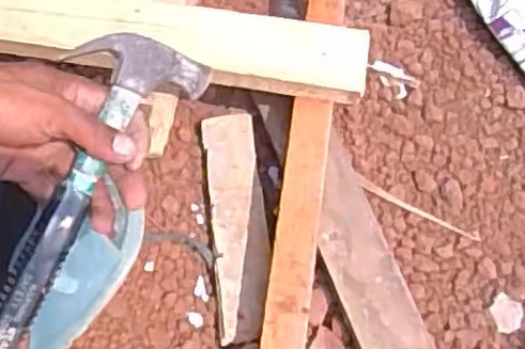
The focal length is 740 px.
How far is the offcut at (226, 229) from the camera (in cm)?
65.4
